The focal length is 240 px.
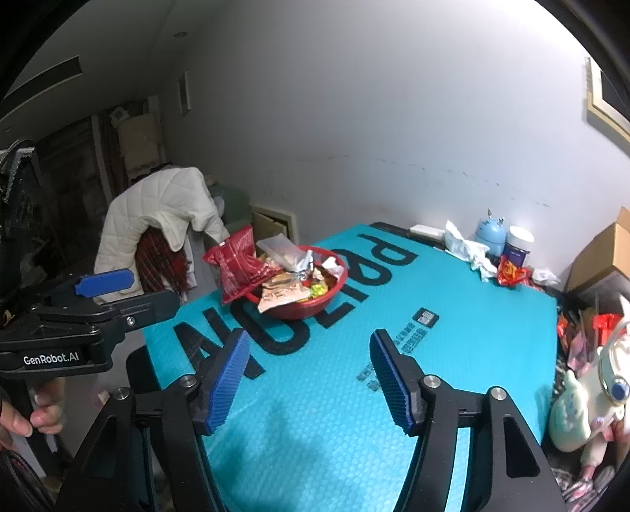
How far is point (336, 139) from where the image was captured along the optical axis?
2.404 feet

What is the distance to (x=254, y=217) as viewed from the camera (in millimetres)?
1285

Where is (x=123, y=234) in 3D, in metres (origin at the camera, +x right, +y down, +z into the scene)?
(-0.690, -0.131, 0.699)

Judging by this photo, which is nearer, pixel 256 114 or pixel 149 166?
pixel 256 114

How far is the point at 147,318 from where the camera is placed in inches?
4.42

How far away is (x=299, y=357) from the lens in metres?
0.324

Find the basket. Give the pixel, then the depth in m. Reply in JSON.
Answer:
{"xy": [315, 309], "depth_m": 0.360}

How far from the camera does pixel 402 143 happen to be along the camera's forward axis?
0.577 metres

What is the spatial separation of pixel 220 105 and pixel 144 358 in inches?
56.92

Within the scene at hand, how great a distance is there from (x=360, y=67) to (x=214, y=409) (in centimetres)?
82.3

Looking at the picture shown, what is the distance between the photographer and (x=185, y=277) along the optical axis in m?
0.780

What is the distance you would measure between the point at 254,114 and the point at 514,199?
43.40 inches

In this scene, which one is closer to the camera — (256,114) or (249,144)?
(256,114)

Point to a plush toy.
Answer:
(583, 402)

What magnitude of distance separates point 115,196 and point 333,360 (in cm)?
354.7

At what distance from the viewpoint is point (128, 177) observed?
7.000 ft

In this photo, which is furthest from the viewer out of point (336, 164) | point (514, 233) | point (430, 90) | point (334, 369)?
point (336, 164)

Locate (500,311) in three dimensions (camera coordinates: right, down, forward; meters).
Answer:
(0.350, 0.078, 0.340)

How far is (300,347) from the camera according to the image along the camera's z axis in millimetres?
338
